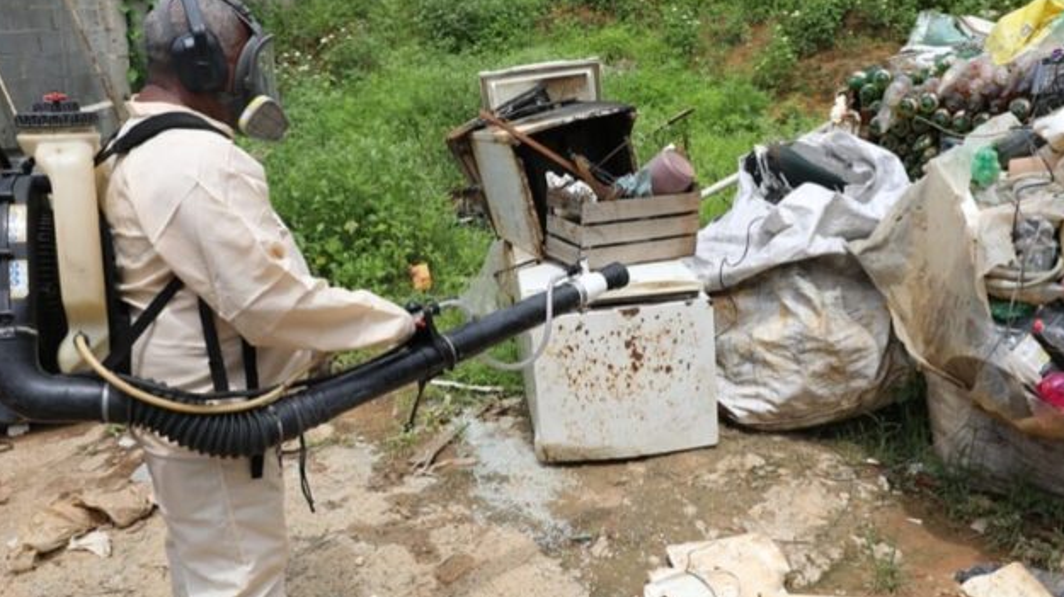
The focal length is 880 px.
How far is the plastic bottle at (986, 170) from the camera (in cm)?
337.7
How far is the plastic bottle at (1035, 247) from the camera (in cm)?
287.1
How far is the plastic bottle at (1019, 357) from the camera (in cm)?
274.4
